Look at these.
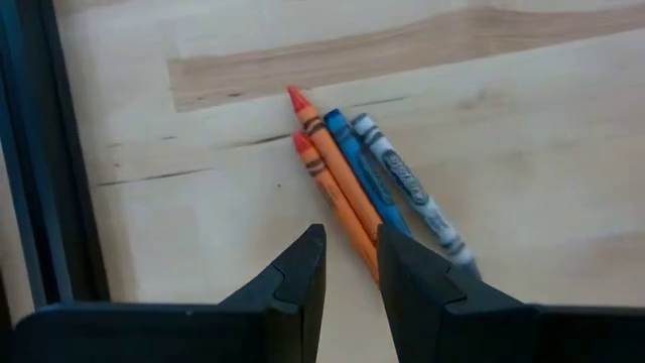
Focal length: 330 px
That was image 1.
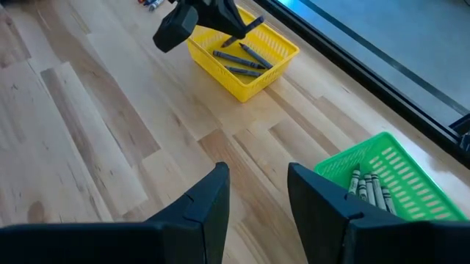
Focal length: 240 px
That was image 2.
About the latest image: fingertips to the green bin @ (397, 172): Right by 17.9 cm, down by 9.0 cm, forward by 15.3 cm
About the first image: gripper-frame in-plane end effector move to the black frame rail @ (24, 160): Left by 14.0 cm, up by 1.7 cm
